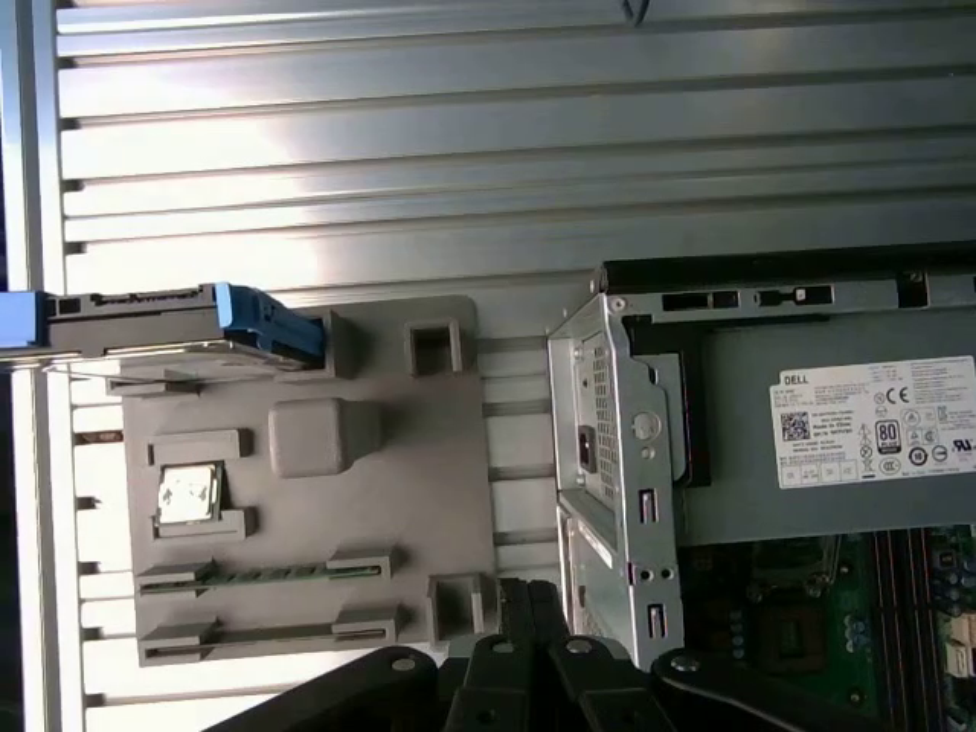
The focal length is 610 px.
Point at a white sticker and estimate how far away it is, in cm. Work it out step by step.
Location: (862, 423)
Endpoints: (871, 363), (881, 479)
Apparent span = sqrt((881 - 871)^2 + (479 - 363)^2) = 116 px
Physical span: about 4.2 cm
Distance = focal length * physical span / apparent span = 610 * 4.2 / 116 = 22.1 cm
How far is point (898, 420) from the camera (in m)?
0.218
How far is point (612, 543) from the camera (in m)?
0.226
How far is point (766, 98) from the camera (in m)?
0.385
